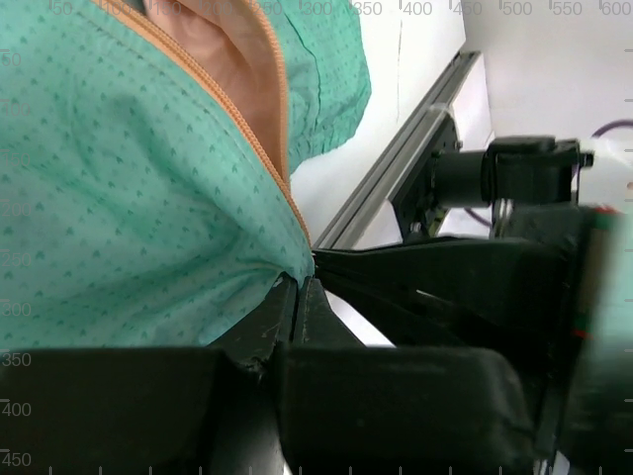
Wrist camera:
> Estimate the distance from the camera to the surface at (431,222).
17.3 inches
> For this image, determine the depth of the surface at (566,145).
13.2 inches
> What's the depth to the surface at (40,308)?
5.1 inches
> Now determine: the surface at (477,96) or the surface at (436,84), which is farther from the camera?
the surface at (477,96)
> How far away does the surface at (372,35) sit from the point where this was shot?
13.3 inches
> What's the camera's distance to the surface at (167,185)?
5.6 inches
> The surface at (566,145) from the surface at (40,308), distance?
15.3 inches
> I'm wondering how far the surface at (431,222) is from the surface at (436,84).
6.8 inches
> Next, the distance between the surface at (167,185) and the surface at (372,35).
10.7 inches
